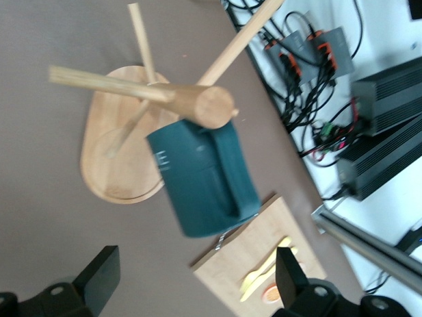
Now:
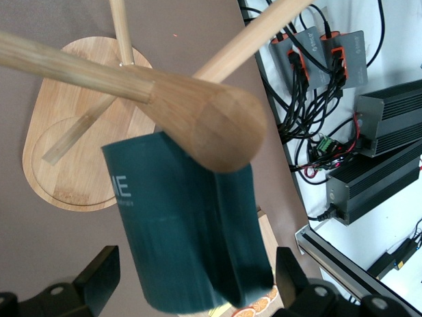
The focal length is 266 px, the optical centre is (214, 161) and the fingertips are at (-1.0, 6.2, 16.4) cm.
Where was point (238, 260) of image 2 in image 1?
[237, 188]
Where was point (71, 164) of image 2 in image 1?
[116, 166]
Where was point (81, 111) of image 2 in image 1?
[121, 123]
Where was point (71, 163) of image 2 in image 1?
[116, 166]
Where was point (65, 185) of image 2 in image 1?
[112, 183]
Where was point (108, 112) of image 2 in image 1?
[140, 122]
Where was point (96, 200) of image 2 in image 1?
[136, 193]
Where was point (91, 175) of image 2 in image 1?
[132, 174]
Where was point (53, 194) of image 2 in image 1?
[104, 191]
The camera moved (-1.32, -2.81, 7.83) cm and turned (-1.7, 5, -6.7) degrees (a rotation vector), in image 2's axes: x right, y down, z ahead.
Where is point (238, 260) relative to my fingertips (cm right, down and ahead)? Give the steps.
Match in image 1: (237, 188)
Lens distortion: small
Corrected for the turn = (237, 188) rotated by (1.7, -5, 6.7) degrees = (211, 181)
Parallax in y = 181 - 260 = -79 px
Pixels from centre = 181 - 161 = 20 px
Depth = (focal length * move down - pixels from centre * move ahead) / parallax = (266 * (-2.81) - 20 * 7.83) / (-79) = (-747.46 - 156.6) / (-79) = -904.06 / (-79) = 11.4 cm
Right of the camera = (x - centre x) * depth / focal length = (238 - 214) * 11.4 / 266 = 1.0 cm
Down from the camera = (y - centre y) * depth / focal length = (260 - 161) * 11.4 / 266 = 4.2 cm
From the fingertips = (right, down, depth) - fingertips = (1.0, 4.2, 11.4) - (-1.0, 6.2, 16.4) = (2.0, -2.0, -5.0) cm
Between the fingers? no
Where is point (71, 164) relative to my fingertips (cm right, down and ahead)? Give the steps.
Match in image 1: (116, 166)
Lens distortion: small
Corrected for the turn = (116, 166) rotated by (1.7, -5, 6.7) degrees = (89, 145)
Parallax in y = 145 - 164 = -19 px
Pixels from centre = 145 - 161 = -16 px
Depth = (focal length * move down - pixels from centre * move ahead) / parallax = (266 * (-2.81) - (-16) * 7.83) / (-19) = (-747.46 - (-125.28)) / (-19) = -622.18 / (-19) = 32.7 cm
Right of the camera = (x - centre x) * depth / focal length = (71 - 214) * 32.7 / 266 = -17.6 cm
Down from the camera = (y - centre y) * depth / focal length = (164 - 161) * 32.7 / 266 = 0.4 cm
From the fingertips = (right, down, depth) - fingertips = (-17.6, 0.4, 32.7) - (-1.0, 6.2, 16.4) = (-16.6, -5.8, 16.3) cm
Between the fingers? no
